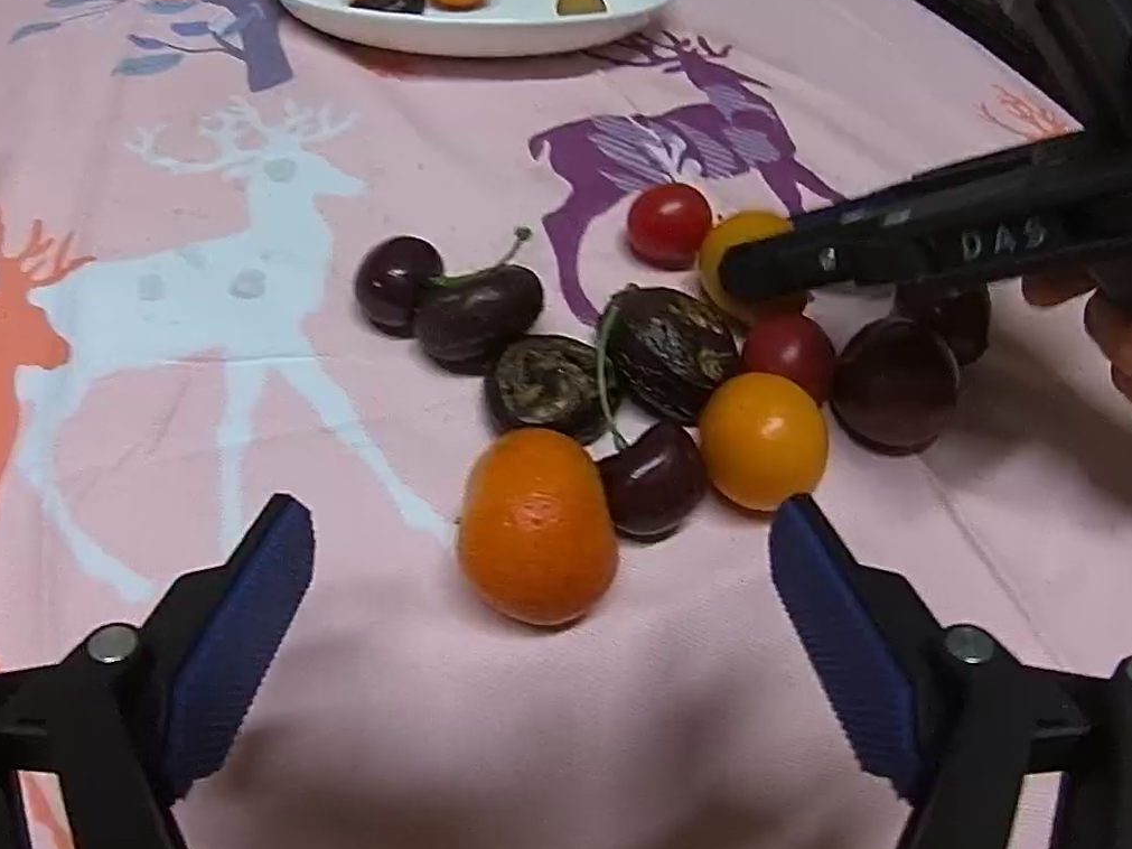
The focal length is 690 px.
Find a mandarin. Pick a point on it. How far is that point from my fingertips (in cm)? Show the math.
Where the fingertips would meet: pixel (538, 506), depth ≈ 13.1 cm
Mandarin: pixel (539, 525), depth ≈ 13.4 cm
Forward = object depth - fingertip depth = 13.4 - 13.1 = 0.3 cm
Right of the fingertips ≈ 0.0 cm
Down from the fingertips ≈ 0.5 cm
Total distance = √(forward² + right² + down²) = √(0.3² + 0.0² + 0.5²) = 0.6 cm
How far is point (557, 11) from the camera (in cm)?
35.7
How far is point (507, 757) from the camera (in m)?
0.129
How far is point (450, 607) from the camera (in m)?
0.153
